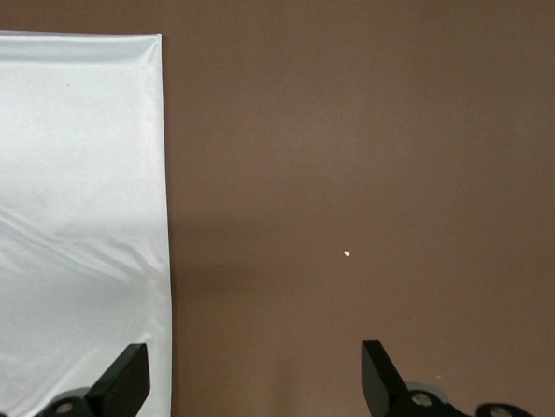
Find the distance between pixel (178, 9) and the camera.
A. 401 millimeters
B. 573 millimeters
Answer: B
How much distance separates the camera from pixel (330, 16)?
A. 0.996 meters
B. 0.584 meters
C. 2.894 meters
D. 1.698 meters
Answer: B
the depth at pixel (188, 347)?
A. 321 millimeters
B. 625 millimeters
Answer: B
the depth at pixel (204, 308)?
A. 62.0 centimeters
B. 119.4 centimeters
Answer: A
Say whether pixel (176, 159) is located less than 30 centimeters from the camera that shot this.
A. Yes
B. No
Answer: B
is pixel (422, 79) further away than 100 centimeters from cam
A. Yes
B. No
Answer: B
